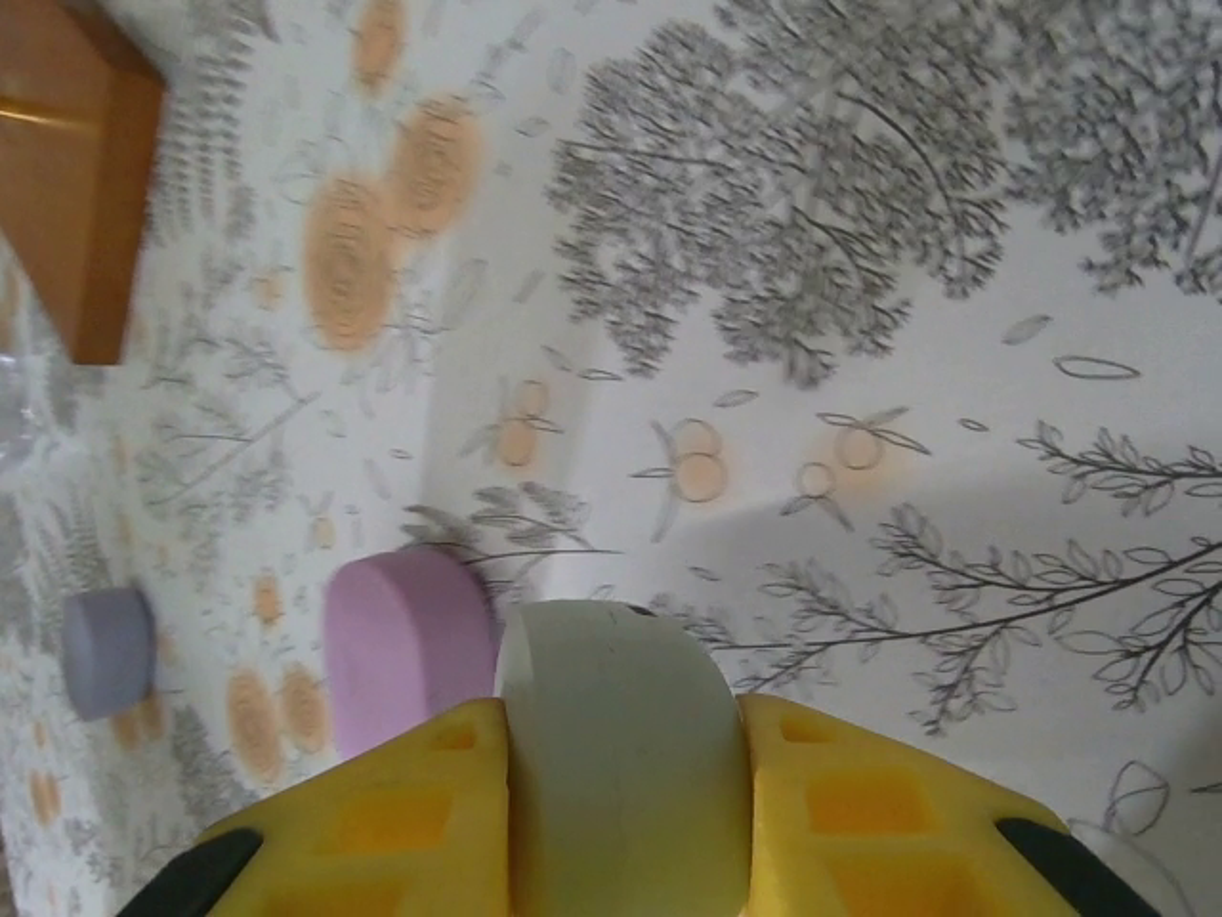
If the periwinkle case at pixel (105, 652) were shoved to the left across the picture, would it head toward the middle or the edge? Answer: the edge
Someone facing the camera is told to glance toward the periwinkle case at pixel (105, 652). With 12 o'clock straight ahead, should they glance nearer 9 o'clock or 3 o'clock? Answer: 3 o'clock
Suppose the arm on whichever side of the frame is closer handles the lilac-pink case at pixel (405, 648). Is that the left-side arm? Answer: yes
